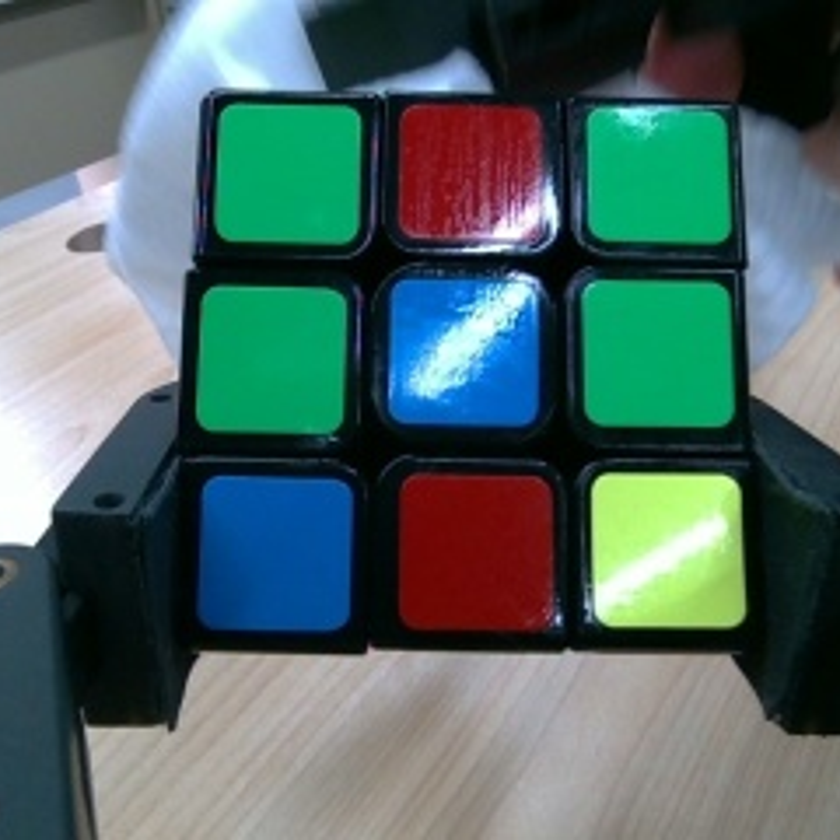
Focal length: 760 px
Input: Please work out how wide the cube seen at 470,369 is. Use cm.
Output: 6.1 cm
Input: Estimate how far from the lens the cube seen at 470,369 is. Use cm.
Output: 8.2 cm
